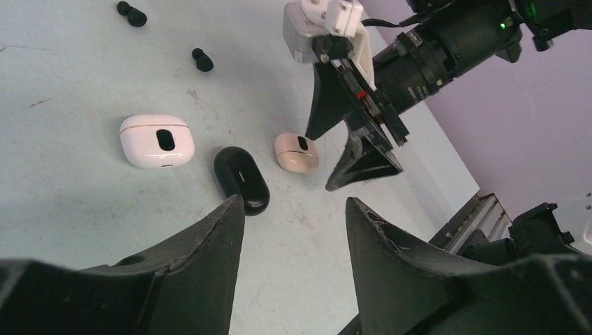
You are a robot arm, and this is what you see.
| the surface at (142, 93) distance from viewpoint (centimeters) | 26.5 |
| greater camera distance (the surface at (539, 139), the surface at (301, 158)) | surface at (539, 139) |
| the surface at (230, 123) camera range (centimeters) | 31.2 |
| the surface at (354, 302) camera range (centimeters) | 30.2 |
